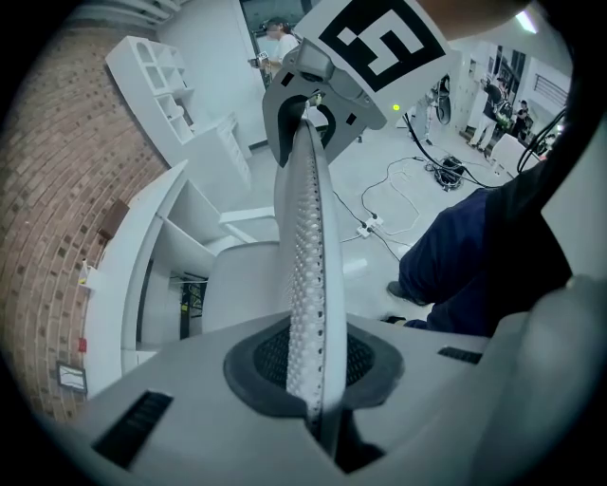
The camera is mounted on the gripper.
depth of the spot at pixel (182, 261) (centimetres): 72.7
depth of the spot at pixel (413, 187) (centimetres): 114.6
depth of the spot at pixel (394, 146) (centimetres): 156.4
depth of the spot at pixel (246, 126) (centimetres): 163.8
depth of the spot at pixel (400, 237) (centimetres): 91.9
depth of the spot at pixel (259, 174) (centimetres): 160.6
